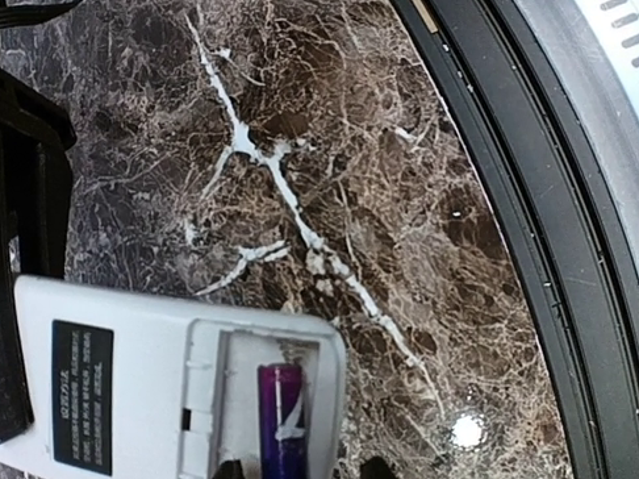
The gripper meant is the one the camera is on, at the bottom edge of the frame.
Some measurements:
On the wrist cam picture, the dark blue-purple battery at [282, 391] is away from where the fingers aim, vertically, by 2.2 centimetres up.
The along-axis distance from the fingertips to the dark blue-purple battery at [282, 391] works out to 0.7 centimetres.
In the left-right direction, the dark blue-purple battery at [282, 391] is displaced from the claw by 0.5 centimetres to the left.
